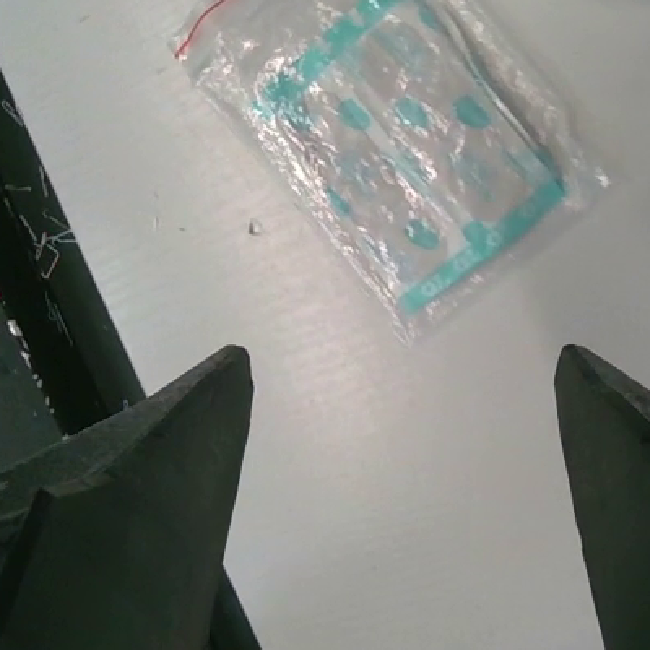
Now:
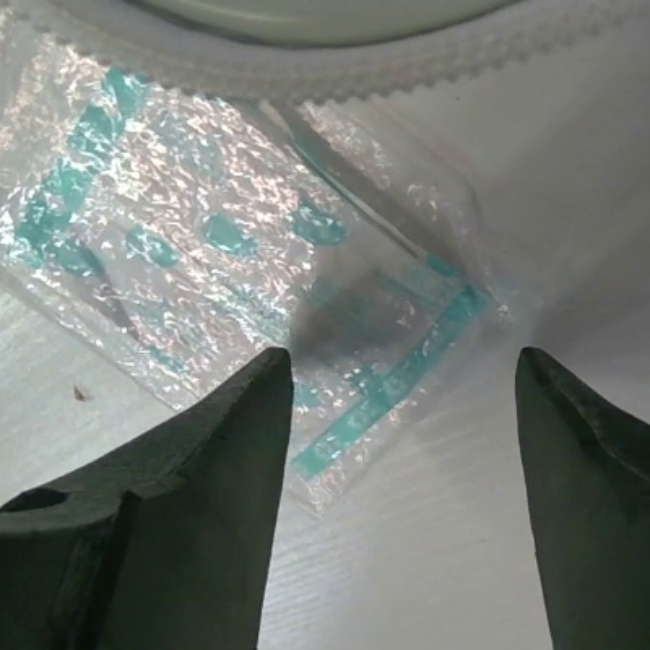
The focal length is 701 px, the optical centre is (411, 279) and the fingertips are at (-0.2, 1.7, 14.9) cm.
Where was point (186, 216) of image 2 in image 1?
[386, 95]
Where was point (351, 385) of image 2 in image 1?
[463, 234]
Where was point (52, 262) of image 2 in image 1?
[282, 118]
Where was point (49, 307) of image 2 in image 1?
[269, 152]
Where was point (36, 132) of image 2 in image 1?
[304, 25]
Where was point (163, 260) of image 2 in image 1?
[360, 124]
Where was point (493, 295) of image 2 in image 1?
[575, 184]
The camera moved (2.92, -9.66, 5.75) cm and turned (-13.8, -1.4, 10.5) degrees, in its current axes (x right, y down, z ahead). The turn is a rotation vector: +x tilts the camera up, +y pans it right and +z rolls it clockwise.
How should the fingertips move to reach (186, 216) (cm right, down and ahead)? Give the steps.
Match in image 1: (386, 95)
Lens distortion: small
Corrected for the turn = (386, 95) rotated by (13.8, 1.4, -10.5) degrees = (349, -93)
Shift in y = -93 - 216 = -309 px
Pixels from centre = -93 - 279 = -372 px
Depth = (focal length * move down - pixels from centre * move ahead) / shift = (701 * (-9.66) - (-372) * 5.75) / (-309) = (-6771.66 - (-2139)) / (-309) = -4632.66 / (-309) = 15.0 cm
Right of the camera = (x - centre x) * depth / focal length = (186 - 411) * 15.0 / 701 = -4.8 cm
Down from the camera = (y - centre y) * depth / focal length = (216 - 279) * 15.0 / 701 = -1.3 cm
From the fingertips = (right, down, depth) - fingertips = (-4.8, -1.3, 15.0) - (-0.2, 1.7, 14.9) = (-4.6, -3.0, 0.1) cm
If I closed now, would that point be between the fingertips? no
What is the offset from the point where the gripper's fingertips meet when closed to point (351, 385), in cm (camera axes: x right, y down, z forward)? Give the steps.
Match in image 1: (463, 234)
Lens distortion: small
Corrected for the turn = (463, 234) rotated by (13.8, 1.4, -10.5) degrees = (458, 48)
Shift in y = 48 - 385 = -337 px
Pixels from centre = 48 - 279 = -231 px
Depth = (focal length * move down - pixels from centre * move ahead) / shift = (701 * (-9.66) - (-231) * 5.75) / (-337) = (-6771.66 - (-1328.25)) / (-337) = -5443.41 / (-337) = 16.2 cm
Right of the camera = (x - centre x) * depth / focal length = (351 - 411) * 16.2 / 701 = -1.4 cm
Down from the camera = (y - centre y) * depth / focal length = (385 - 279) * 16.2 / 701 = 2.4 cm
From the fingertips = (right, down, depth) - fingertips = (-1.4, 2.4, 16.2) - (-0.2, 1.7, 14.9) = (-1.2, 0.7, 1.3) cm
If I closed now, would that point be between the fingertips? maybe
